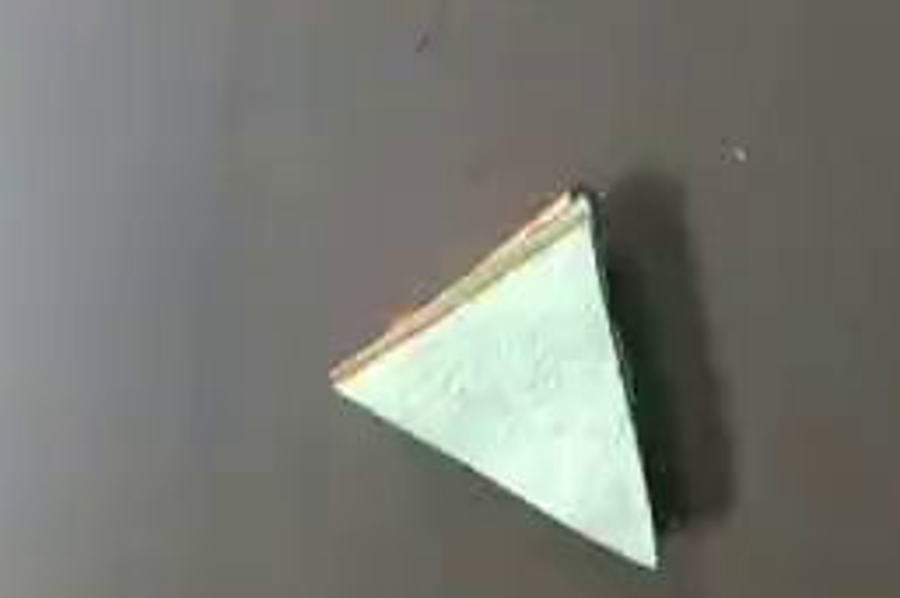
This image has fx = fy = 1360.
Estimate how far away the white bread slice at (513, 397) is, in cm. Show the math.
Actual size ≈ 9.1 cm
Edge pixels: (392, 422), (625, 376)
Size in the image = √((625 - 392)² + (422 - 376)²) = 237 px
Distance from the camera = focal length · actual size / size in the image = 1360 · 9.1 / 237 = 52.2 cm
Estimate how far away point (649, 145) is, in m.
0.543
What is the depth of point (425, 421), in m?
0.524
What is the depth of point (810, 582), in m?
0.573
